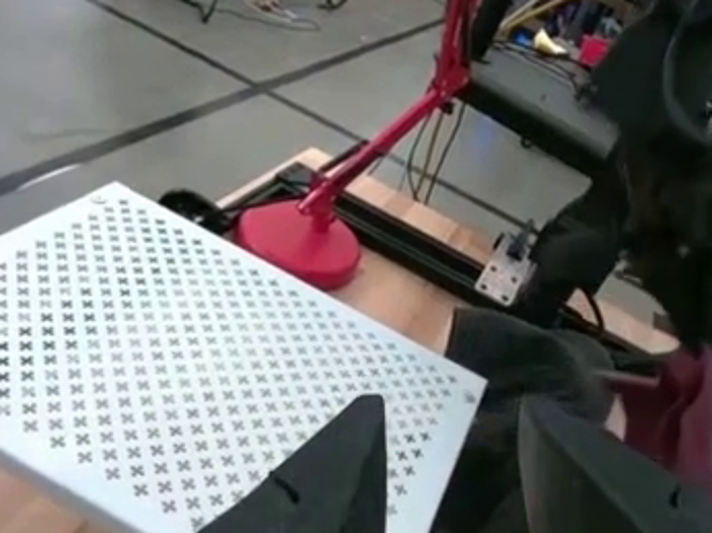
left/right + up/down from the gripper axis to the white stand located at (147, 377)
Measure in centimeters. left 13 centimeters, down 9 centimeters
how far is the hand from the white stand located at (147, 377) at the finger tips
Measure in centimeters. 26 centimeters
